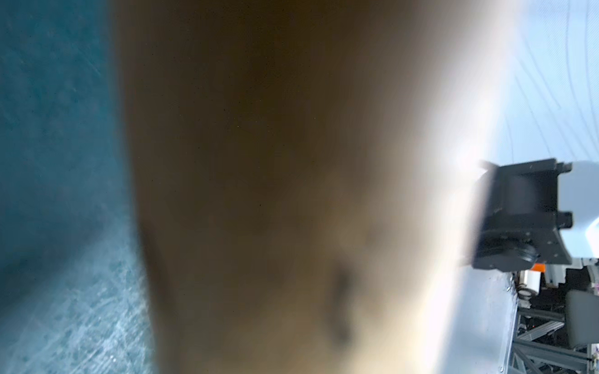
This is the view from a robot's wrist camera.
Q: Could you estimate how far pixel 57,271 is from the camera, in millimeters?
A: 130 millimeters.
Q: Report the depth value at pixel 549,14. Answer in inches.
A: 17.2 inches.
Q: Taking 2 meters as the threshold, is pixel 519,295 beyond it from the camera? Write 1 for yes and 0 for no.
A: 0
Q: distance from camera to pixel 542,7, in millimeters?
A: 434 millimeters.
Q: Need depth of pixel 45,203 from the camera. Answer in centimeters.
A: 12.9 centimeters.
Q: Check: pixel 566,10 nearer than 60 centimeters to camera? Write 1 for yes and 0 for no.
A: 1
